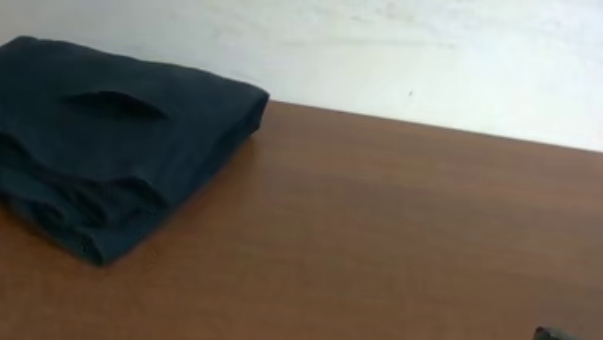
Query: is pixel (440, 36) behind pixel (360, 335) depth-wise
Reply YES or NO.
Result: YES
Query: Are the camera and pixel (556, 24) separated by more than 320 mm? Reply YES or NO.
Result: YES
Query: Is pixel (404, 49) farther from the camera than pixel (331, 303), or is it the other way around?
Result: Pixel (404, 49)
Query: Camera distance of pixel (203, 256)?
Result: 375 mm
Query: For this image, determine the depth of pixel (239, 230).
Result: 407 mm
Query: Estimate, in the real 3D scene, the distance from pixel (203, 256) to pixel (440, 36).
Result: 363 mm
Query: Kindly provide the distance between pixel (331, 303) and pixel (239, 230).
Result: 92 mm
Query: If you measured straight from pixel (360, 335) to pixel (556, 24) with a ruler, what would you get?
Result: 418 mm
